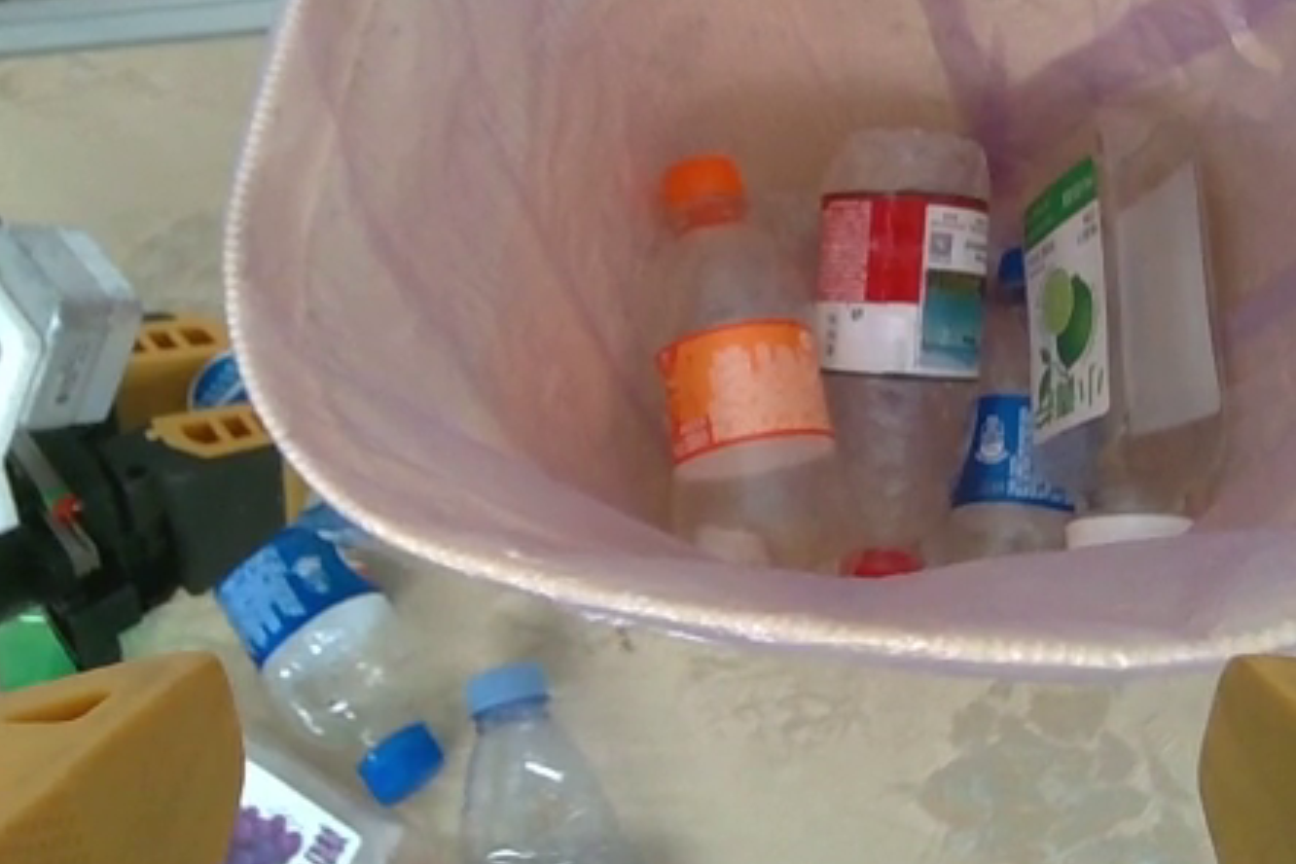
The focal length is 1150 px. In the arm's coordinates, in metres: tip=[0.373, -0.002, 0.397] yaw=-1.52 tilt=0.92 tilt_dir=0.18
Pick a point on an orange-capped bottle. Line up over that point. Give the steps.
Orange-capped bottle: pixel (734, 360)
Going straight down, the gripper lands at: (901, 804)
Error right in the picture: about -0.042 m
Error up in the picture: about 0.134 m
Picture right, in the arm's axes = (cos(yaw), sin(yaw)) = (cos(-1.52), sin(-1.52)) = (0.051, -0.999)
Picture up, in the arm's axes = (-sin(yaw), cos(yaw)) = (0.999, 0.051)
Move = error right * picture right + error up * picture up = -0.042 * (0.051, -0.999) + 0.134 * (0.999, 0.051) = (0.132, 0.049) m
Target = tip + move = (0.373, -0.002) + (0.132, 0.049) = (0.505, 0.047) m
Length of the move = sqrt(0.132^2 + 0.049^2) = 0.141 m
Already lined up (within 0.02 m)? 0.141 >= 0.02, so no
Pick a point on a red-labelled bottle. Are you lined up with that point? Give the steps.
Red-labelled bottle: pixel (900, 249)
Going straight down, the gripper lands at: (901, 804)
Error right in the picture: about 0.016 m
Error up in the picture: about 0.170 m
Picture right, in the arm's axes = (cos(yaw), sin(yaw)) = (cos(-1.52), sin(-1.52)) = (0.051, -0.999)
Picture up, in the arm's axes = (-sin(yaw), cos(yaw)) = (0.999, 0.051)
Move = error right * picture right + error up * picture up = 0.016 * (0.051, -0.999) + 0.170 * (0.999, 0.051) = (0.171, -0.007) m
Target = tip + move = (0.373, -0.002) + (0.171, -0.007) = (0.544, -0.009) m
Length of the move = sqrt(0.171^2 + (-0.007)^2) = 0.171 m
Lined up (within 0.02 m)? 0.171 >= 0.02, so no
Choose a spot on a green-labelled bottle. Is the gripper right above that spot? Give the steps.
Green-labelled bottle: pixel (1069, 287)
Going straight down, the gripper lands at: (901, 804)
Error right in the picture: about 0.072 m
Error up in the picture: about 0.162 m
Picture right, in the arm's axes = (cos(yaw), sin(yaw)) = (cos(-1.52), sin(-1.52)) = (0.051, -0.999)
Picture up, in the arm's axes = (-sin(yaw), cos(yaw)) = (0.999, 0.051)
Move = error right * picture right + error up * picture up = 0.072 * (0.051, -0.999) + 0.162 * (0.999, 0.051) = (0.166, -0.064) m
Target = tip + move = (0.373, -0.002) + (0.166, -0.064) = (0.539, -0.066) m
Length of the move = sqrt(0.166^2 + (-0.064)^2) = 0.178 m
Lined up (within 0.02 m)? 0.178 >= 0.02, so no
